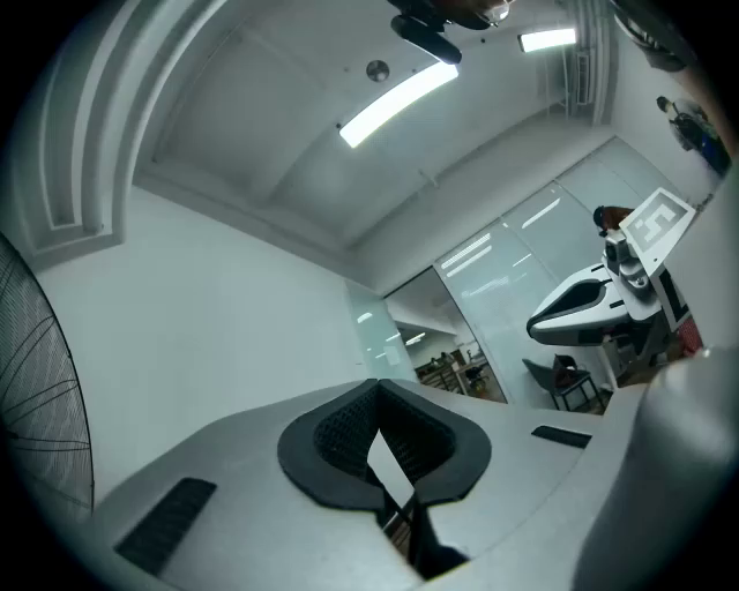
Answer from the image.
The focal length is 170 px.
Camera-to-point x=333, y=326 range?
1.56 metres
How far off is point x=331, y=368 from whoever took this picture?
1.27 metres
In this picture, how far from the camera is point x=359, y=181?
2.07 metres
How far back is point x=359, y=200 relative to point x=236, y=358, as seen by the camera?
1.54 metres
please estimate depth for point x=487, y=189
1.96 metres
